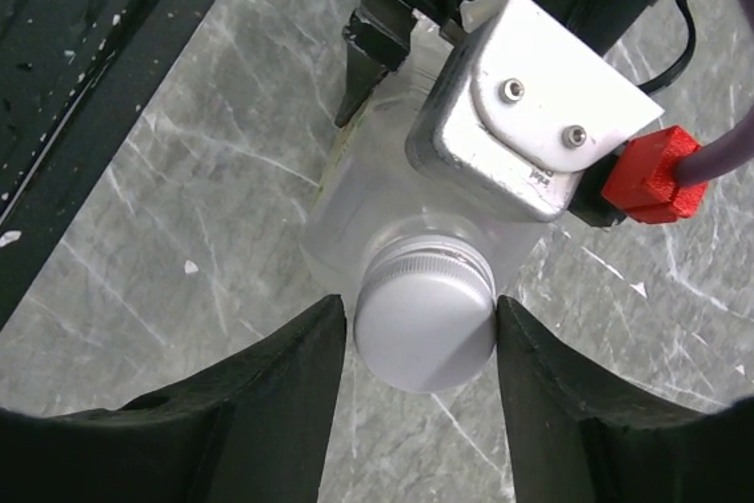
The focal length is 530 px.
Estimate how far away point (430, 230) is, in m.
0.158
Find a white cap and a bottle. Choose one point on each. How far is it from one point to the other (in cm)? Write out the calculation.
White cap: pixel (424, 312), depth ≈ 14.1 cm
Bottle: pixel (418, 260), depth ≈ 14.3 cm
Difference across the image ≈ 1.4 cm
Depth difference = 14.3 - 14.1 = 0.2 cm
Straight-line distance = sqrt(difference across the image^2 + depth difference^2) = sqrt(1.4^2 + 0.2^2) = 1.4 cm
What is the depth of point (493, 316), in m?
0.144
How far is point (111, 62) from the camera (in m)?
0.307
